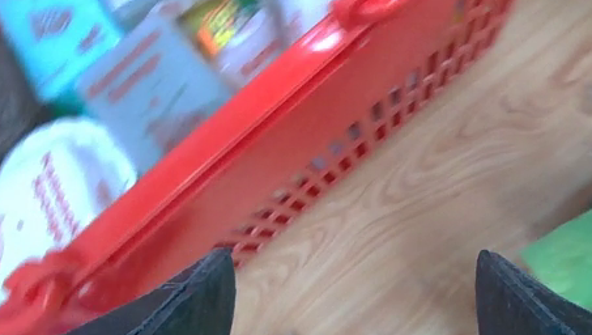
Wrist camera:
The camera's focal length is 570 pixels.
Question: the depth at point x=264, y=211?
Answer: 34.3 cm.

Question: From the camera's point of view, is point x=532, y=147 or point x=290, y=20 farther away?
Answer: Point x=532, y=147.

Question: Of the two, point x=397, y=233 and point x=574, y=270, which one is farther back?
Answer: Point x=397, y=233.

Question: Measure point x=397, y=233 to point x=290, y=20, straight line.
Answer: 18.1 cm.

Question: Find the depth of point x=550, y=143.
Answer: 39.5 cm.

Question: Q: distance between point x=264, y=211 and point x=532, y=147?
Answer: 20.3 cm.

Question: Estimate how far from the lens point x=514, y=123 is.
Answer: 40.6 cm.

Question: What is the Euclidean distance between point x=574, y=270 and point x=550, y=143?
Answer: 17.1 cm.

